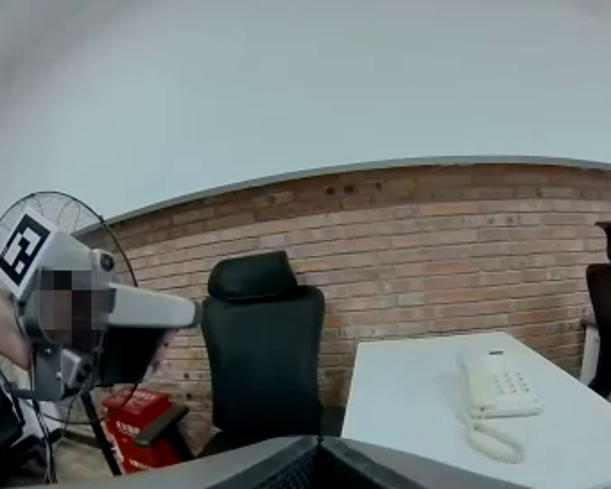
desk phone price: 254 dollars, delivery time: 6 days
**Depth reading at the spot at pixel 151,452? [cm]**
102.3 centimetres.

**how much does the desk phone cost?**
254 dollars

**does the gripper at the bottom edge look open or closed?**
it looks closed, with its two parts meeting near the middle of the bottom edge.

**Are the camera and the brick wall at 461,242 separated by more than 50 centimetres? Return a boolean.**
True

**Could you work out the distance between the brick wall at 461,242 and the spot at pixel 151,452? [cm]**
178.2 centimetres.

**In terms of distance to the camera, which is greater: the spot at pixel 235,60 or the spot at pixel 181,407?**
The spot at pixel 235,60.

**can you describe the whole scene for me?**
it's an office-like room with a black chair in the middle and a white table with a corded phone on the right. on the left there's a grey handheld device with a black and white marker on it, with a fan and a red box behind it. the back wall is pale on top and has a different finish lower down.

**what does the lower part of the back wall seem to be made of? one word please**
brick

